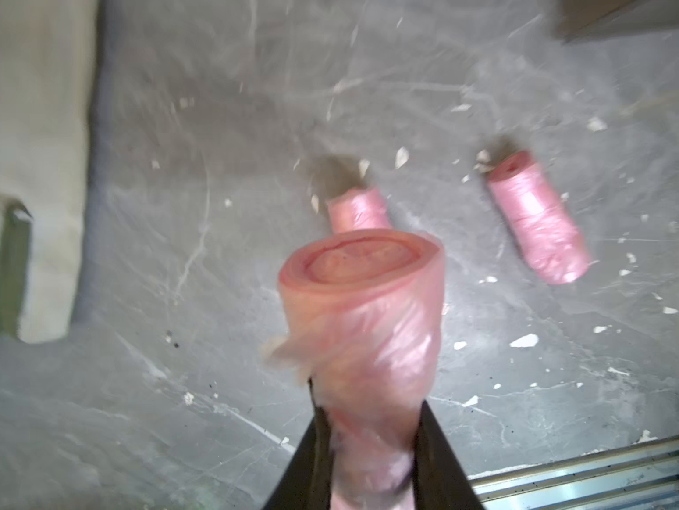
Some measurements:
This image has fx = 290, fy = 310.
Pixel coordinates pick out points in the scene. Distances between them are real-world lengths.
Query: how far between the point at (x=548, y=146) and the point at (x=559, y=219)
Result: 6.2 centimeters
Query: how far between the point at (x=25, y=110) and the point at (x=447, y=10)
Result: 27.1 centimeters
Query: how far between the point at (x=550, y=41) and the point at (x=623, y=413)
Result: 33.5 centimeters
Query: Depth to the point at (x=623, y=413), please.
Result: 27.2 centimeters
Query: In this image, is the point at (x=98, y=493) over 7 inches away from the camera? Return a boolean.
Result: True
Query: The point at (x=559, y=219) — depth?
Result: 19.7 centimeters
